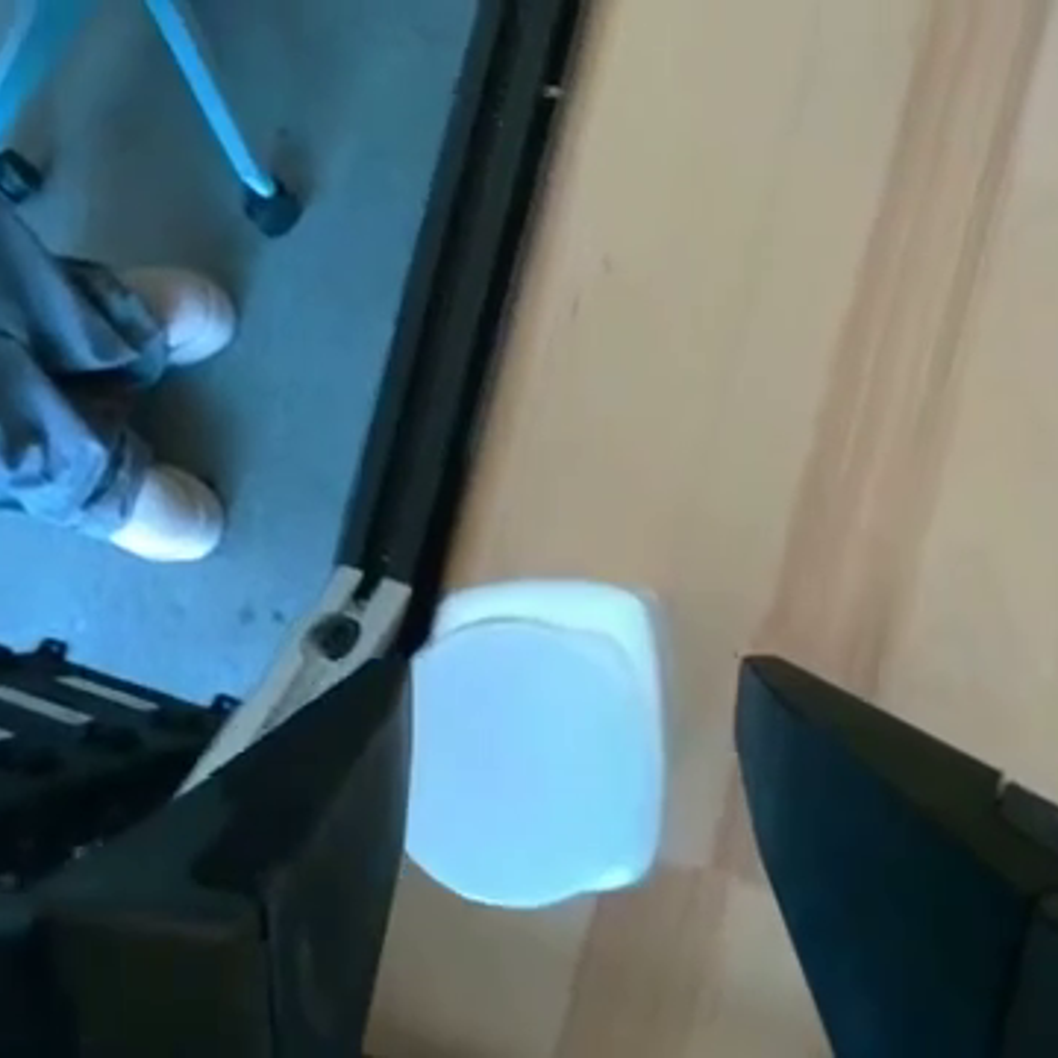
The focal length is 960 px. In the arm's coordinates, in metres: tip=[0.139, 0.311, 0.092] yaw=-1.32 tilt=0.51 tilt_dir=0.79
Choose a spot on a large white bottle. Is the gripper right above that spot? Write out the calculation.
Large white bottle: at (542, 733)
Going straight down, the gripper lands at: (607, 679)
Gap right in the image ~ -0.008 m
Gap up in the image ~ -0.006 m
Image right, in the arm's axes = (cos(yaw), sin(yaw)) = (cos(-1.32), sin(-1.32)) = (0.248, -0.969)
Image up, in the arm's axes = (-sin(yaw), cos(yaw)) = (0.969, 0.248)
Move = gap right * image right + gap up * image up = -0.008 * (0.248, -0.969) + (-0.006) * (0.969, 0.248) = (-0.008, 0.006) m
Target = tip + move = (0.139, 0.311) + (-0.008, 0.006) = (0.131, 0.317) m
Distance to move = sqrt((-0.008)**2 + 0.006**2) = 0.010 m
Lined up (within 0.02 m)? 0.010 < 0.02, so yes
